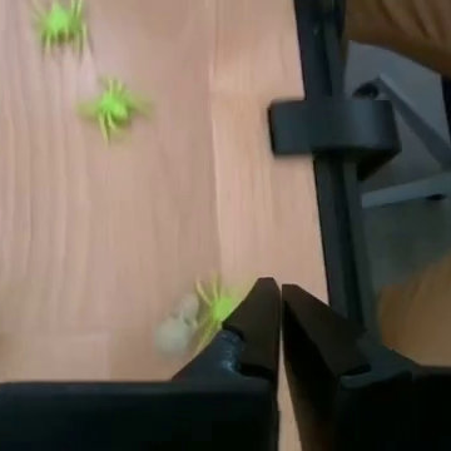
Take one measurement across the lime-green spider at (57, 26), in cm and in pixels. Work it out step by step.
Real size ≈ 2.0 cm
Endpoints: (39, 29), (84, 23)
Size in pixels = √((84 − 39)² + (29 − 23)²) = 45 px
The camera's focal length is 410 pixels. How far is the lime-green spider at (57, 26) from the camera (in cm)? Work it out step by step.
Depth = focal length × real size / size in pixels = 410 × 2.0 / 45 = 18.2 cm
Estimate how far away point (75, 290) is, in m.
0.164
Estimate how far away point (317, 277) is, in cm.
17.5
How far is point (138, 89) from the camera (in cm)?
18.6
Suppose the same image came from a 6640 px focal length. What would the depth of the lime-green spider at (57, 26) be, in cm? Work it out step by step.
Depth = focal length × real size / size in pixels = 6640 × 2.0 / 45 = 295.1 cm
